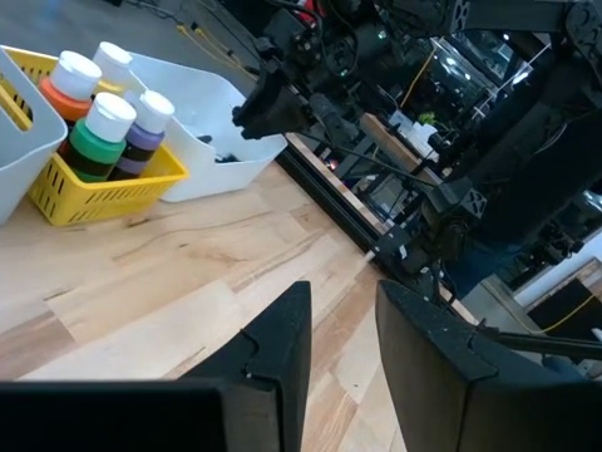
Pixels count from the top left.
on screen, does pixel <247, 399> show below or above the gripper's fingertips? Pixel <247, 399> appears below the gripper's fingertips in the camera image.
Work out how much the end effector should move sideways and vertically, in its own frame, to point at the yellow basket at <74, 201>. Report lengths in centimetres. Move the gripper 17.5 cm left and 2.1 cm down.
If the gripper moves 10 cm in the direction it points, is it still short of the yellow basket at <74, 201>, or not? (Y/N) Y
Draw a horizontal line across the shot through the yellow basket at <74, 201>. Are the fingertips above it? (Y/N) N.
